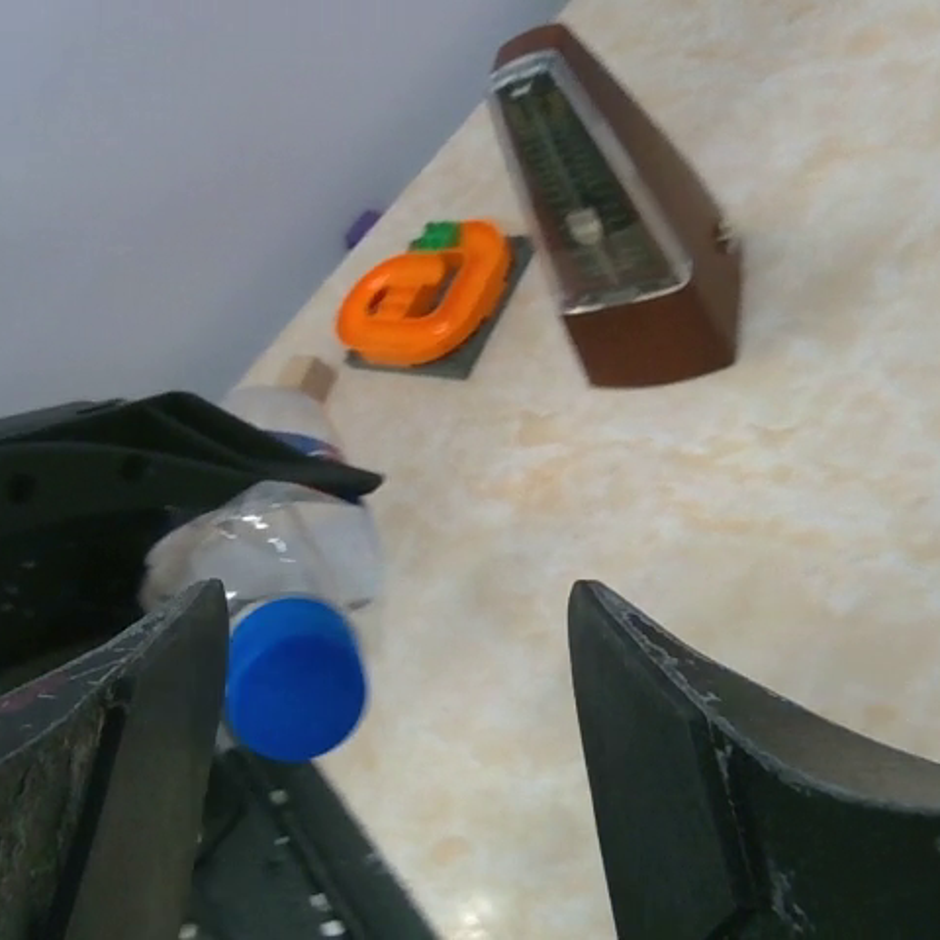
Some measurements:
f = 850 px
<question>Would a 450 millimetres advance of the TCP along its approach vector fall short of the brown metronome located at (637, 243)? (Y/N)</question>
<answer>N</answer>
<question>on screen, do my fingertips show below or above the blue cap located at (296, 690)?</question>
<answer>above</answer>
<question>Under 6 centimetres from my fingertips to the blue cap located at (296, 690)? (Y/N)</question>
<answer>Y</answer>
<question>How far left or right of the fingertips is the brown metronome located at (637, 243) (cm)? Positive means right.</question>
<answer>11.7</answer>
